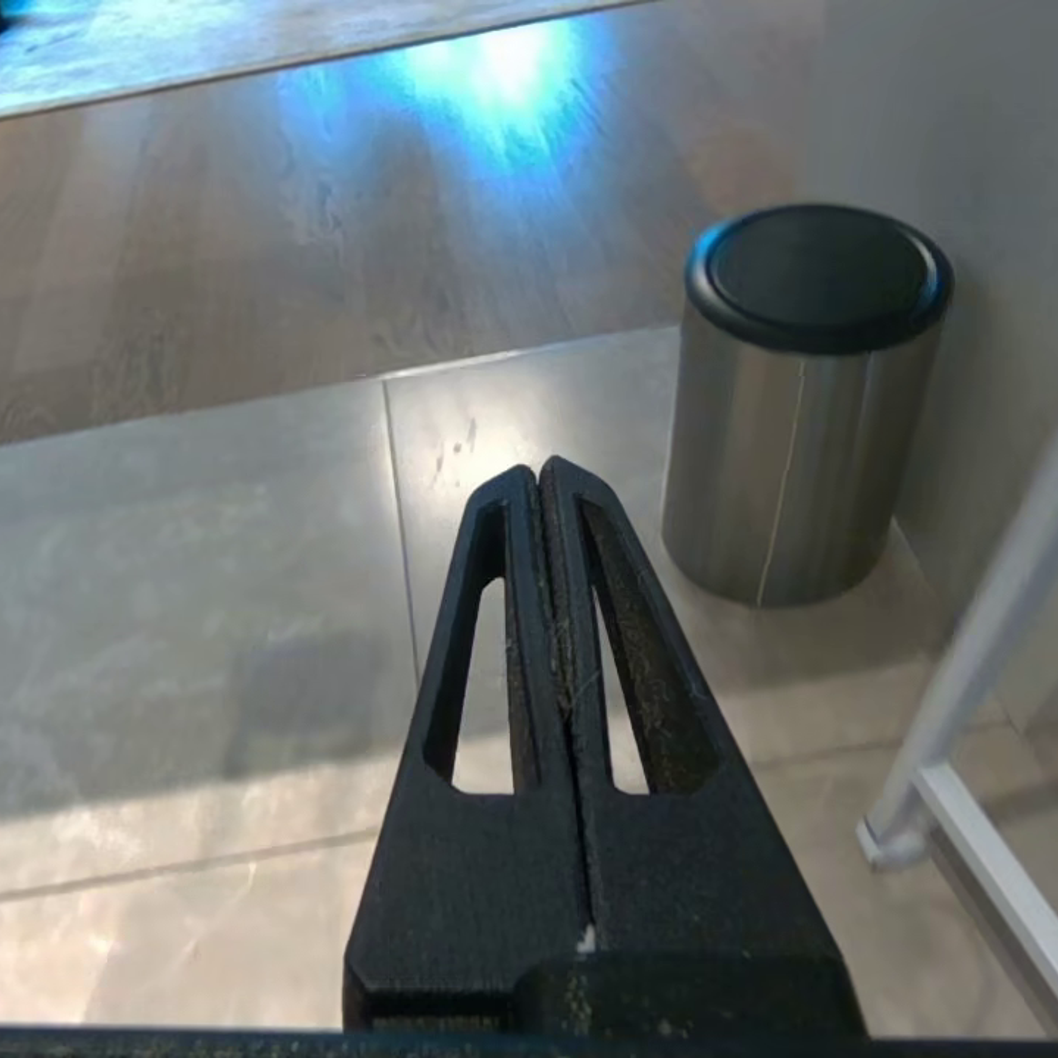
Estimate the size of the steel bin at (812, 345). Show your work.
True size ≈ 36.1 cm
Edges: (788, 606), (826, 204)
Size in the image = √((826 - 788)² + (606 - 204)²) = 404 px
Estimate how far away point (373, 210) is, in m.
1.444
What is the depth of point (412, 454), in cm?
108.9
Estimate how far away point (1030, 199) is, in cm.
65.9
